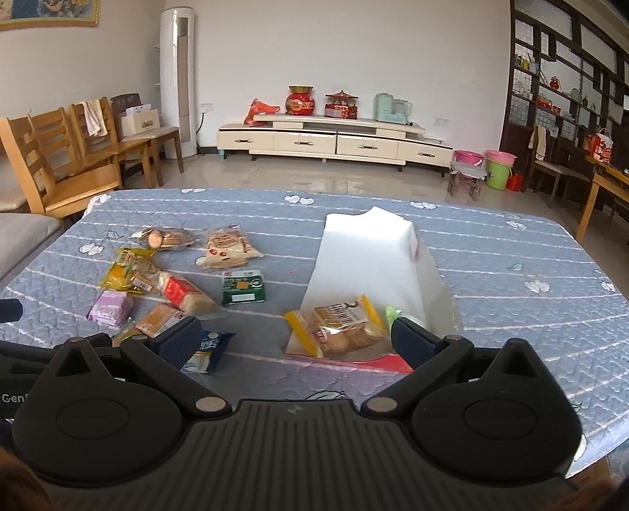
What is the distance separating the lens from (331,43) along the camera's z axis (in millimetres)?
2100

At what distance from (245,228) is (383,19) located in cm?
251.0

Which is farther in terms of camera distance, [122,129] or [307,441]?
[122,129]

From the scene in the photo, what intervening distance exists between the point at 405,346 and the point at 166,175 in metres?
2.54

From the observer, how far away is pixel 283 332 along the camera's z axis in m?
0.32

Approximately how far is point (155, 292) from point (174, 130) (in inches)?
87.83

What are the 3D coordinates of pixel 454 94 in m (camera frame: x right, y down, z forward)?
(1.389, -1.374, 2.109)

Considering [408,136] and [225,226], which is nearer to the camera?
[225,226]

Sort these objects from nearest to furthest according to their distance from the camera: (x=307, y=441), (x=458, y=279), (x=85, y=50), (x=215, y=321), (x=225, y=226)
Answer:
(x=307, y=441) < (x=215, y=321) < (x=458, y=279) < (x=225, y=226) < (x=85, y=50)

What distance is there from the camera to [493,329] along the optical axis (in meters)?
0.31

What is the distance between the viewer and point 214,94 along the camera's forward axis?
8.309 ft

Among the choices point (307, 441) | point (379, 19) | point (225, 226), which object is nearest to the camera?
point (307, 441)

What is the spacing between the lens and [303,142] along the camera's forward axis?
241.4cm

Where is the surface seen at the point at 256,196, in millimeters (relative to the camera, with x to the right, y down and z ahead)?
(-94, -114, 643)

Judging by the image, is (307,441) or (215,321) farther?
(215,321)

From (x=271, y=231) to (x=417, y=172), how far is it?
7.720 ft

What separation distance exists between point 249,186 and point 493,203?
6.170ft

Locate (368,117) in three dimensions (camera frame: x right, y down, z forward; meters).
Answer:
(0.619, -1.158, 2.395)

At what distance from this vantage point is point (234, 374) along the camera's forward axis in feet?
0.88

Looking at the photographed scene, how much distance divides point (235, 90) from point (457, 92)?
2.05 metres

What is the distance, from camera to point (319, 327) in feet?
0.92

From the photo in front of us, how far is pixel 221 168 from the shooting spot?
2446 mm

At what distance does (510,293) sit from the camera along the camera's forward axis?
36.6 centimetres
